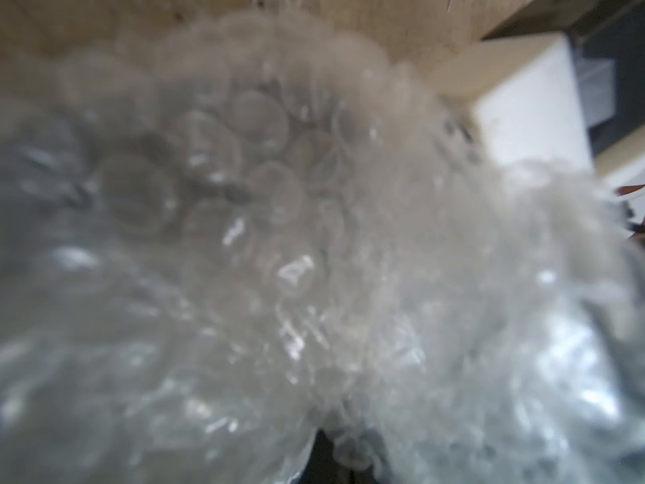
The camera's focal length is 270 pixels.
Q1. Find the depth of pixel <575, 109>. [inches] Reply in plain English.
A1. Close to 2.3 inches.

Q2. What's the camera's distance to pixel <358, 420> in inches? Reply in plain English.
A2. Maybe 2.8 inches.

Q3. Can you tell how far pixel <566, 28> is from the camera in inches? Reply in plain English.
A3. 2.3 inches from the camera.

